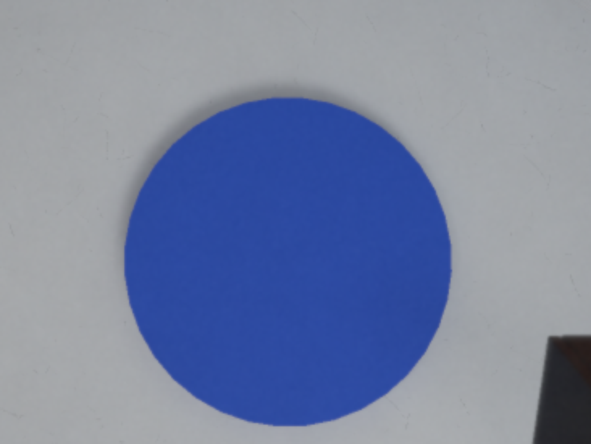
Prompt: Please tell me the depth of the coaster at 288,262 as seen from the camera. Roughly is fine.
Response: ~20 cm

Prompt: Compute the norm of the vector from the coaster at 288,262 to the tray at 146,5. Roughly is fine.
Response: ~8 cm

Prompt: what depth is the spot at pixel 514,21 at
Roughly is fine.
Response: ~21 cm

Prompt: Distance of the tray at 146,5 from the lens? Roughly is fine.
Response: ~20 cm

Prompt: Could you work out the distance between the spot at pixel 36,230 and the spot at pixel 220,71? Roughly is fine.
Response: ~7 cm

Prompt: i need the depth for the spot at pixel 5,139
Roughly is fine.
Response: ~20 cm

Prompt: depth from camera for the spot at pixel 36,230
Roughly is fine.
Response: ~20 cm

